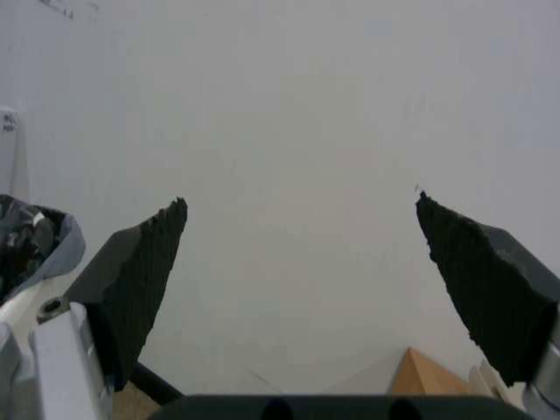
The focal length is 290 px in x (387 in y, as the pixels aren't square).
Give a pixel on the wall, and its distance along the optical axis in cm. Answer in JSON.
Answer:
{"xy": [291, 116], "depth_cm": 61.8}

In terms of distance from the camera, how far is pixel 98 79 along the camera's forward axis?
0.709 m

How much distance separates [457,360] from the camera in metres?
0.610

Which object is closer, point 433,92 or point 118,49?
point 433,92

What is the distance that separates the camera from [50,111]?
0.749m

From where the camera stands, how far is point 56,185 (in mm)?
776

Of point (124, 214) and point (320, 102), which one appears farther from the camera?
point (124, 214)

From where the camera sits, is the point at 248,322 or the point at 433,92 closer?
the point at 433,92

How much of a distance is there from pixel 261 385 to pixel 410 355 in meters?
0.362

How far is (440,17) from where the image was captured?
1.756 feet

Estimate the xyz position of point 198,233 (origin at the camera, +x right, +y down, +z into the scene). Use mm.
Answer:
(-203, 41, 702)

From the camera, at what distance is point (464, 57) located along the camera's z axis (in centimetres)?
53.4

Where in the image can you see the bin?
(35,251)

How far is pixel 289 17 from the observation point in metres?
0.594

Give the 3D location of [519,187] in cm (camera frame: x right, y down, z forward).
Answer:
(45.9, -3.4, 54.2)

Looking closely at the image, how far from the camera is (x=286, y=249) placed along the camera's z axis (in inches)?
25.92

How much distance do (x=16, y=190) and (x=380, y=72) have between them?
3.229ft

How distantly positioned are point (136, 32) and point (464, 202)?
0.780 meters

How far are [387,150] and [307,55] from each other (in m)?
0.223
